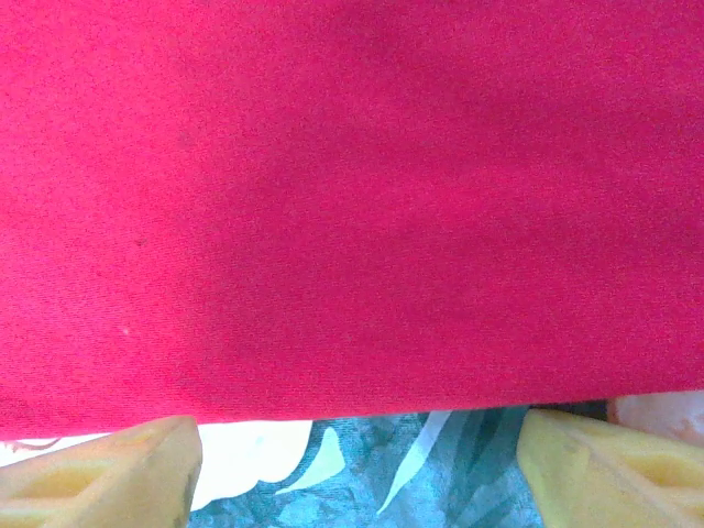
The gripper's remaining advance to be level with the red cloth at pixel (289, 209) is 2.3 cm.
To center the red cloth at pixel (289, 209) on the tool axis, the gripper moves 1.6 cm left and 4.3 cm up.
